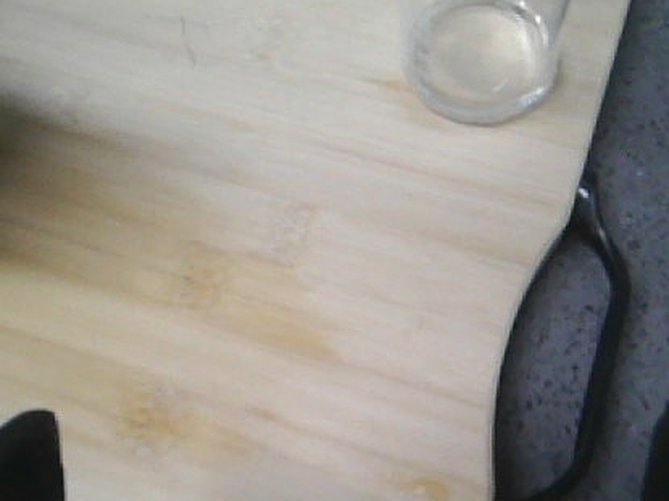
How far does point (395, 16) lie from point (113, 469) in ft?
0.496

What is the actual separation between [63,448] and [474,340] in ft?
0.338

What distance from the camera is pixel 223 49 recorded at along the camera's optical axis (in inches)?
9.49

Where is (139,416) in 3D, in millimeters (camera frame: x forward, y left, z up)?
(196, 48, -41)

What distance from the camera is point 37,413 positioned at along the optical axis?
0.113 meters

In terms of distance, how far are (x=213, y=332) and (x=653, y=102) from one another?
0.495 feet

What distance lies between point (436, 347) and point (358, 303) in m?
0.023

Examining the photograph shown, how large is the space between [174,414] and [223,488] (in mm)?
22

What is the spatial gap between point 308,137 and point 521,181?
61 mm

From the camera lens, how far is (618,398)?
0.670ft

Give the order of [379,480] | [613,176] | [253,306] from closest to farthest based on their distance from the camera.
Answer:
[379,480], [253,306], [613,176]

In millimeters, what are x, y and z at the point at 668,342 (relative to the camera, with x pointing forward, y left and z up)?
(209, -90, -25)

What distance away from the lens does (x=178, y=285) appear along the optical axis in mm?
210

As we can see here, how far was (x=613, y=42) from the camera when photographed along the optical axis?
0.230m

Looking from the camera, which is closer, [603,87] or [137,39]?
[603,87]

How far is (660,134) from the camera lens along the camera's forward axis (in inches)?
9.30

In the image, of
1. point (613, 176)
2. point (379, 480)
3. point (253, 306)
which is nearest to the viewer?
point (379, 480)

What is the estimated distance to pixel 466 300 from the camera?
0.201 meters

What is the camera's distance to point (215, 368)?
7.84 inches

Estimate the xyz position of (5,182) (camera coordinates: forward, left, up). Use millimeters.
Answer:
(227, 92, 19)

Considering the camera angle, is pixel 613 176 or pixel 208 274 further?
pixel 613 176

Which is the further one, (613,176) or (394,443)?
(613,176)

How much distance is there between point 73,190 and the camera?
224 mm
